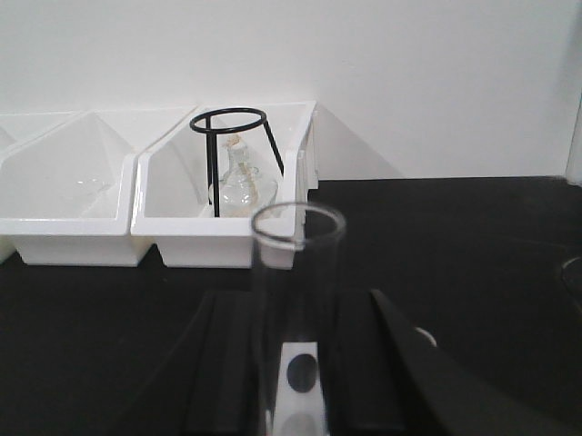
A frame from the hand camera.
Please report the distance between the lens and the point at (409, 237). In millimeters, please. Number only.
477
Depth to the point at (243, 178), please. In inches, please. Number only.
19.5
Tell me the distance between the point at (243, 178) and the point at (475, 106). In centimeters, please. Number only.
29.8
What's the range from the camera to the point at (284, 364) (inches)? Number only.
3.8
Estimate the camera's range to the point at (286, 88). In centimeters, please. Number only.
57.5
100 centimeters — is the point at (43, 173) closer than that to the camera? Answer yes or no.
Yes
